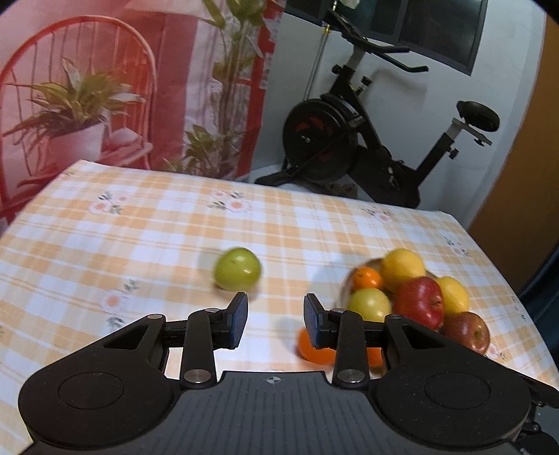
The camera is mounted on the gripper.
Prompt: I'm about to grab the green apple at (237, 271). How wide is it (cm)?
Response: Around 4.6 cm across.

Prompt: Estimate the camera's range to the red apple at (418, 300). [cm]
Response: About 21.9 cm.

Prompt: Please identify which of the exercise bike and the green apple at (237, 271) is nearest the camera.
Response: The green apple, I think.

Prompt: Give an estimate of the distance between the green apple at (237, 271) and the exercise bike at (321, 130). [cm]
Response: Close to 119.6 cm.

